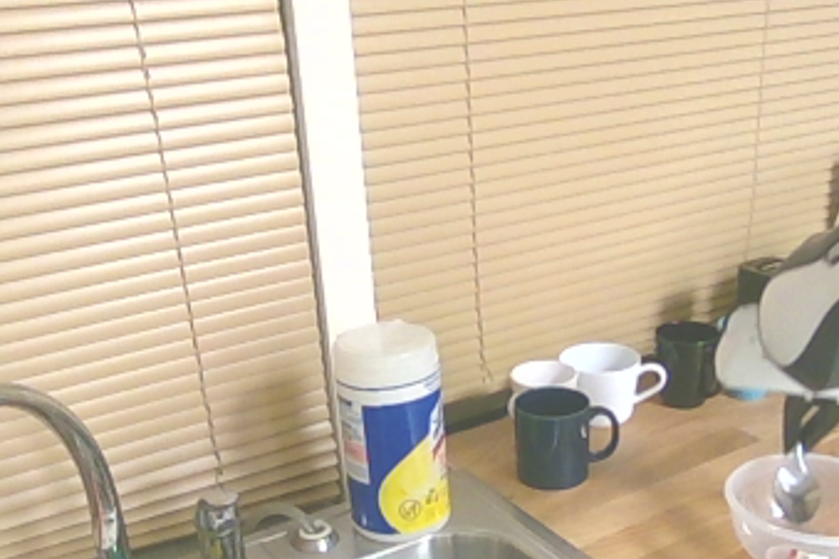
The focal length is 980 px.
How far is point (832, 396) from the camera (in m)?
0.868
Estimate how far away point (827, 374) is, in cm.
64.6
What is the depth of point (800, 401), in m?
0.878
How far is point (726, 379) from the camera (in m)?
0.860
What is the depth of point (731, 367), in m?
0.849
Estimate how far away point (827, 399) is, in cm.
87.1
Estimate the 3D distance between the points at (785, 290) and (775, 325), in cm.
2.4
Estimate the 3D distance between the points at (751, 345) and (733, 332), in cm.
1.8
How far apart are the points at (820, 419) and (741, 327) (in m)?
0.141
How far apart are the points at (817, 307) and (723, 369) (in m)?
0.223
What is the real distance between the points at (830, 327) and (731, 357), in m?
0.215
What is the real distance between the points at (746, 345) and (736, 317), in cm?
2.5
